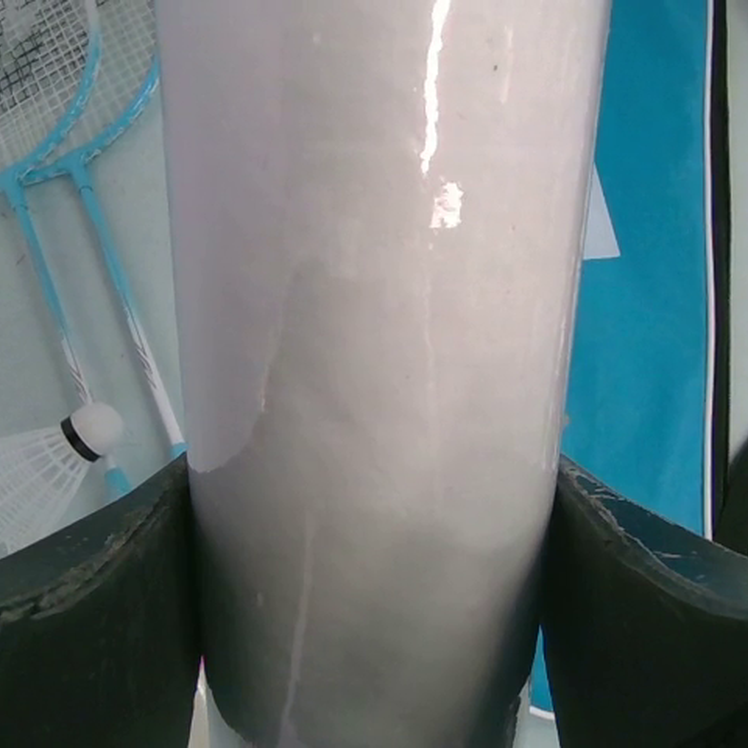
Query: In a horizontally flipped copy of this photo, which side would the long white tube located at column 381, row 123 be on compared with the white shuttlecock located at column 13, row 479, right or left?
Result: Left.
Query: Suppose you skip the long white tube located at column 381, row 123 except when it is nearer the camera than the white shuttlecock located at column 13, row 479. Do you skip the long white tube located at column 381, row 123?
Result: No.
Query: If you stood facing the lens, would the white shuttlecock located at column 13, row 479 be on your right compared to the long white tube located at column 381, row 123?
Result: Yes.
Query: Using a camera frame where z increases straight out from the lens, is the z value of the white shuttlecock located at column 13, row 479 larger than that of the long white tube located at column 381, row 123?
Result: Yes.
